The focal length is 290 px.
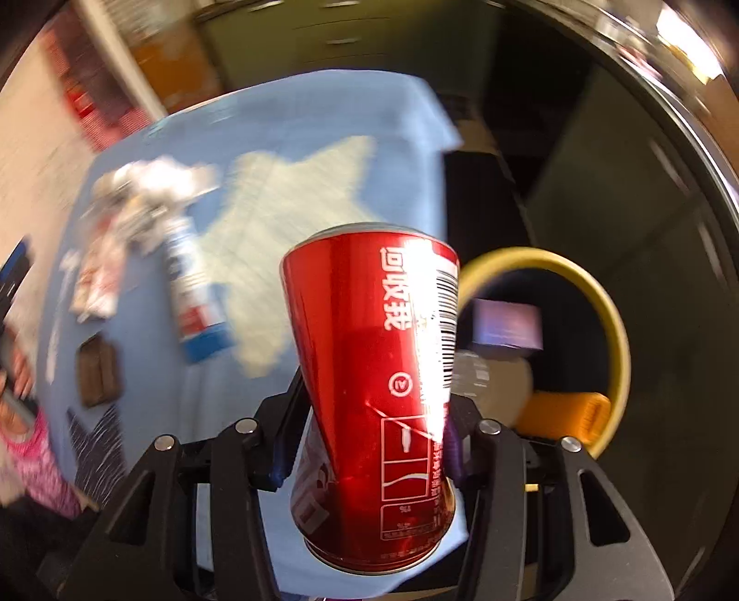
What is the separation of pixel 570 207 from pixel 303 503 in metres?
0.88

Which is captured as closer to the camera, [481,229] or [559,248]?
[559,248]

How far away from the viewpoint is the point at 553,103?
539mm

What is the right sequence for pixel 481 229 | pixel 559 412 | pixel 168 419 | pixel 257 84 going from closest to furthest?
1. pixel 168 419
2. pixel 559 412
3. pixel 481 229
4. pixel 257 84

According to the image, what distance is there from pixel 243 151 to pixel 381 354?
29.1 centimetres

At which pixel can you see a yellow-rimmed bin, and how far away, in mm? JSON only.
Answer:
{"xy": [610, 324], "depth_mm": 216}

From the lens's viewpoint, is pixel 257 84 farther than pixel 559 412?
Yes

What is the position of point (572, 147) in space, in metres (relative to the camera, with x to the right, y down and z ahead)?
(0.562, -0.424, 0.534)

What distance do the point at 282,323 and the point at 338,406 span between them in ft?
0.45

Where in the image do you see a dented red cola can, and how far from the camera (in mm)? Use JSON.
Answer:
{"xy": [374, 370], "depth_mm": 70}

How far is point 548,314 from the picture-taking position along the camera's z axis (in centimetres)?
28.7

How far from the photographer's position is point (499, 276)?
25.3 cm

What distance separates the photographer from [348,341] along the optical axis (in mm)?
71

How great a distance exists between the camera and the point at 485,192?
992 mm

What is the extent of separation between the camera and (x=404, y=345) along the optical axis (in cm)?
7.2

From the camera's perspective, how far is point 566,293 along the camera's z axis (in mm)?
251

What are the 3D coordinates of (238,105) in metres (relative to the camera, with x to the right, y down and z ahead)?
(-0.162, -0.250, 0.269)

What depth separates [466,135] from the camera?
1126mm

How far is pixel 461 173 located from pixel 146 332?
116.6 cm

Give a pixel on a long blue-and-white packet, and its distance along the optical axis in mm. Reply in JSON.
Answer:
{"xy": [194, 296], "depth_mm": 187}
